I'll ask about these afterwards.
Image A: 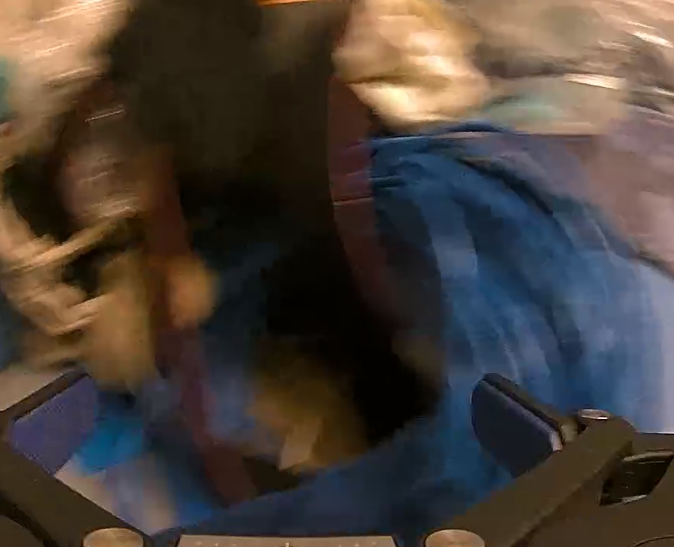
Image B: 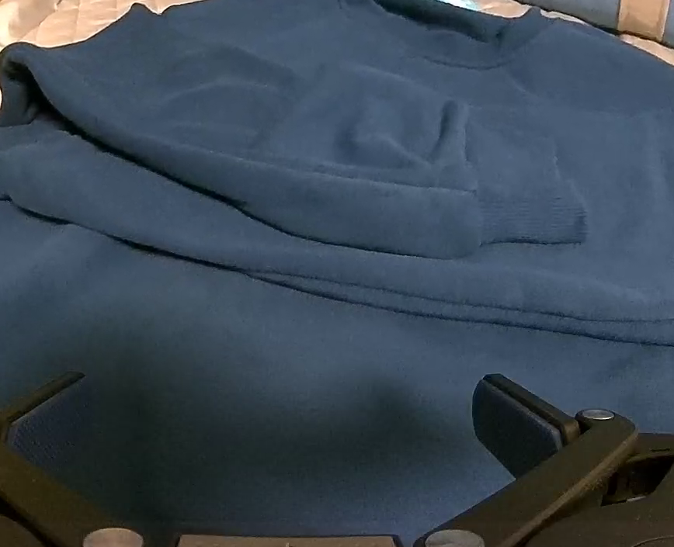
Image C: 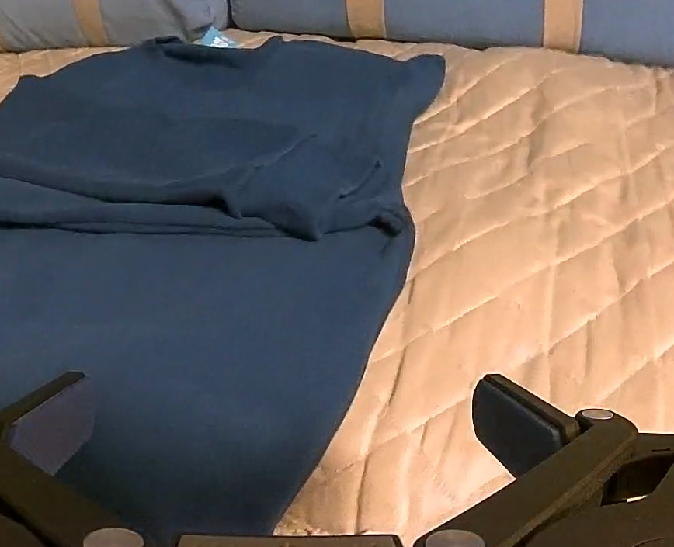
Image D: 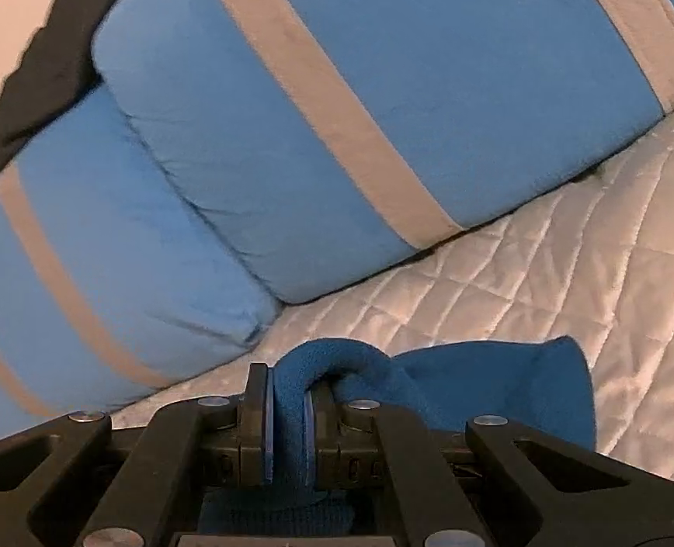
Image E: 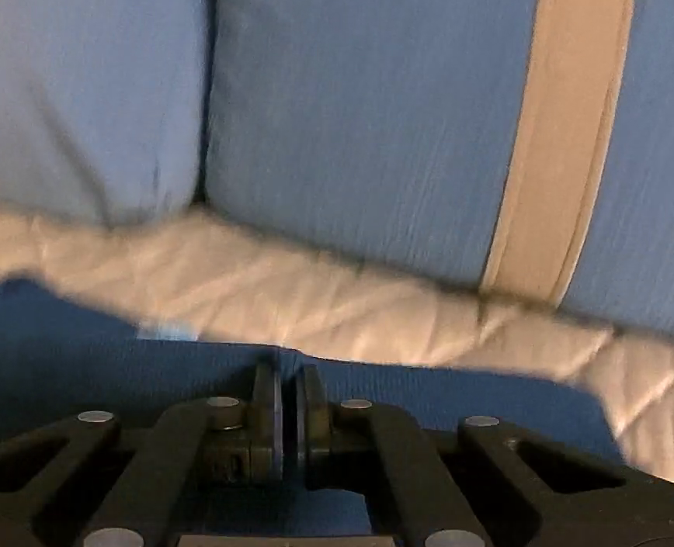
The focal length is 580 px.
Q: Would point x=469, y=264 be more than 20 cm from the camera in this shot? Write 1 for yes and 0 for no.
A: 1
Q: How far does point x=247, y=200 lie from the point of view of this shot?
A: 31.1 cm
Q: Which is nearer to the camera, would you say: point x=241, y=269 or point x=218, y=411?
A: Point x=218, y=411
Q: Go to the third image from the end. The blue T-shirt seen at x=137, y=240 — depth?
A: 38.7 cm
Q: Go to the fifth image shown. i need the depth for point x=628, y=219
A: 24.6 cm
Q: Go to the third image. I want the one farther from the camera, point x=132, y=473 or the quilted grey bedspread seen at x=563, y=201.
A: The quilted grey bedspread seen at x=563, y=201
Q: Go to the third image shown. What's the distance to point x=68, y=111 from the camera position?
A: 52.1 cm
